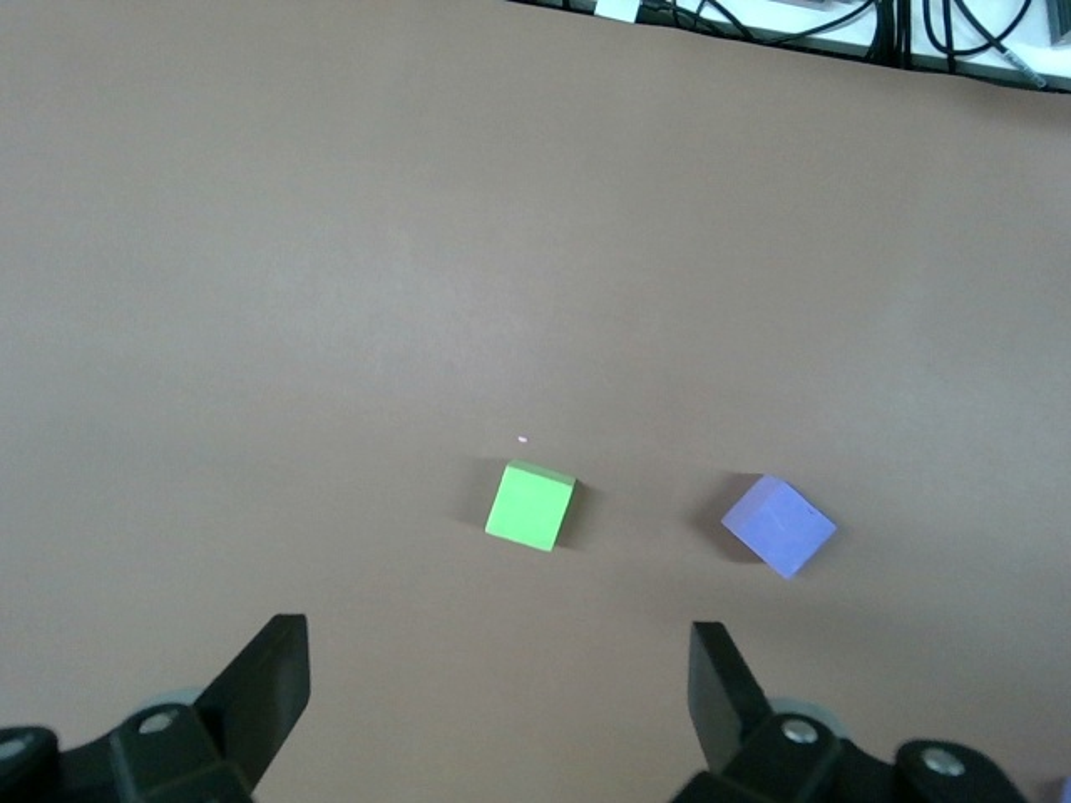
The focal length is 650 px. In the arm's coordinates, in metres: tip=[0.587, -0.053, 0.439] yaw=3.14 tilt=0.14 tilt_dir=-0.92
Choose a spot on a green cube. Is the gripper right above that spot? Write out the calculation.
Green cube: at (531, 506)
Going straight down, the gripper lands at: (570, 493)
Error right in the picture: about -0.034 m
Error up in the picture: about -0.010 m
Picture right, in the arm's axes = (cos(yaw), sin(yaw)) = (cos(3.14), sin(3.14)) = (-1.000, 0.002)
Picture up, in the arm's axes = (-sin(yaw), cos(yaw)) = (-0.002, -1.000)
Move = error right * picture right + error up * picture up = -0.034 * (-1.000, 0.002) + (-0.010) * (-0.002, -1.000) = (0.034, 0.010) m
Target = tip + move = (0.587, -0.053) + (0.034, 0.010) = (0.621, -0.043) m
Distance to move = sqrt(0.034^2 + 0.010^2) = 0.035 m
Lined up (within 0.02 m)? 0.035 >= 0.02, so no
